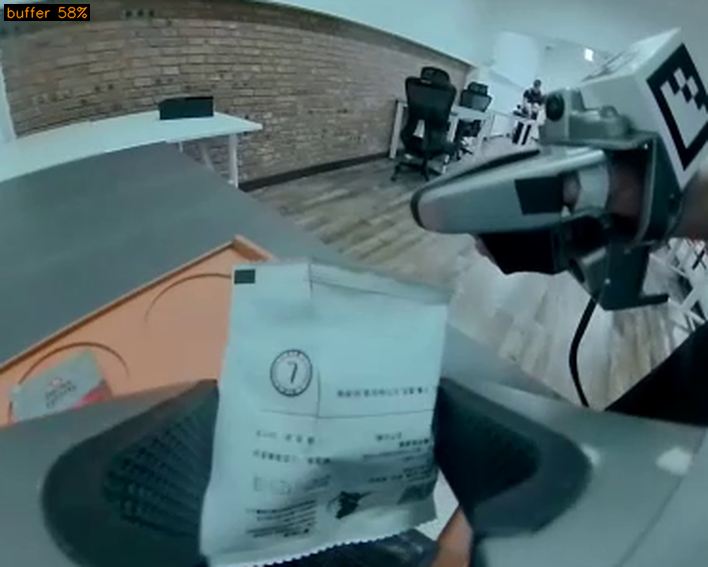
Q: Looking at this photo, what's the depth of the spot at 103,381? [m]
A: 0.13
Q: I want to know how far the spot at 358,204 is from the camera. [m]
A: 2.21
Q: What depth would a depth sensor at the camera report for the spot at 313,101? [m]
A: 2.08
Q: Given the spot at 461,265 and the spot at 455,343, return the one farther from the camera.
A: spot at 461,265
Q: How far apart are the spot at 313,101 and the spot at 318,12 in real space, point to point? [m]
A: 0.71
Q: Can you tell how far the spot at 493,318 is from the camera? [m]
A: 1.44
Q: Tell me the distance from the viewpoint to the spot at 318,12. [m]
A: 1.51
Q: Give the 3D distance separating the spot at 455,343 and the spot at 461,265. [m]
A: 1.59
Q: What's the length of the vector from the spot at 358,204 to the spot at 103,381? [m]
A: 2.20
